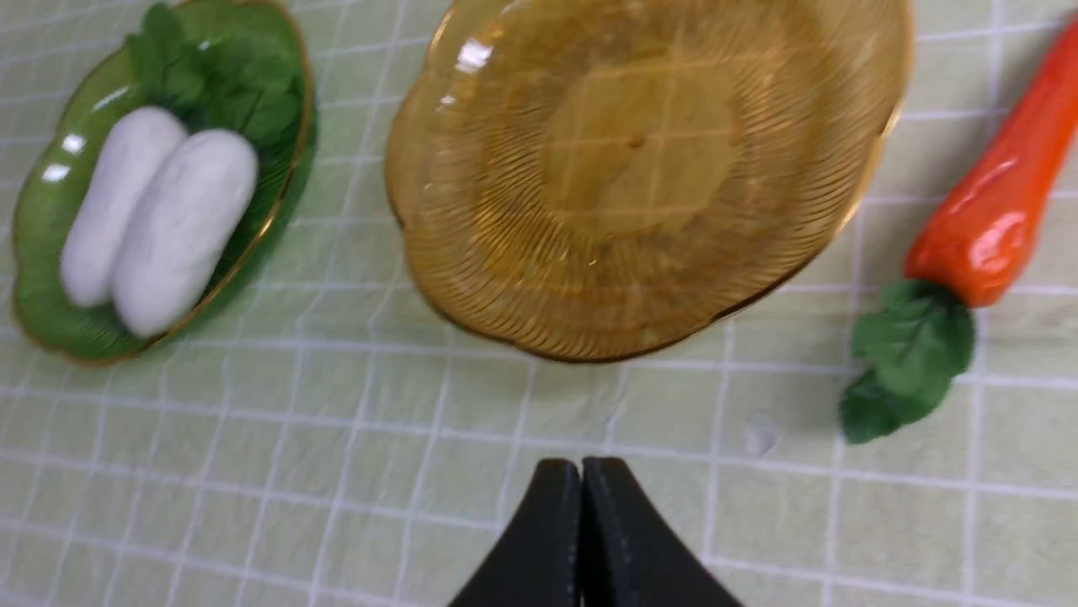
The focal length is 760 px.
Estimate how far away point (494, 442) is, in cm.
37.7
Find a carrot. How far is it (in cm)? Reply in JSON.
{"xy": [974, 245], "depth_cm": 28.4}
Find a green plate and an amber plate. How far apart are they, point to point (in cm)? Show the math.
Green plate: at (69, 330), depth ~ 50.1 cm
Amber plate: at (637, 137), depth ~ 40.3 cm
Difference in the image plane ~ 37.5 cm
Depth difference = 50.1 - 40.3 = 9.8 cm
Total distance = sqrt(difference in the image plane**2 + depth difference**2) = sqrt(37.5**2 + 9.8**2) = 38.8 cm
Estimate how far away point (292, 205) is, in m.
0.471
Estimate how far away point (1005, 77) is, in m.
0.339
